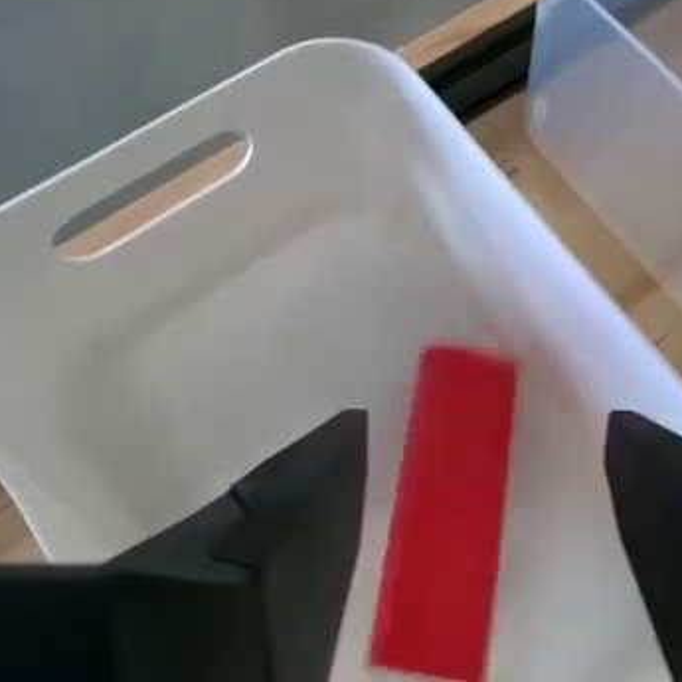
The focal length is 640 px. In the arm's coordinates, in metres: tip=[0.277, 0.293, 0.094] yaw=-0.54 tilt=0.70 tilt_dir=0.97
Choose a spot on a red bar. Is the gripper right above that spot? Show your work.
Red bar: at (445, 505)
Spot straight below the gripper: (461, 494)
Gap right in the picture ~ -0.005 m
Gap up in the picture ~ -0.003 m
Picture right, in the arm's axes = (cos(yaw), sin(yaw)) = (cos(-0.54), sin(-0.54)) = (0.858, -0.514)
Picture up, in the arm's axes = (-sin(yaw), cos(yaw)) = (0.514, 0.858)
Move = gap right * picture right + gap up * picture up = -0.005 * (0.858, -0.514) + (-0.003) * (0.514, 0.858) = (-0.006, 0.000) m
Goal = tip + move = (0.277, 0.293) + (-0.006, 0.000) = (0.271, 0.293) m
Distance to move = sqrt((-0.006)**2 + 0.000**2) = 0.006 m
Lined up (within 0.02 m)? 0.006 < 0.02, so yes
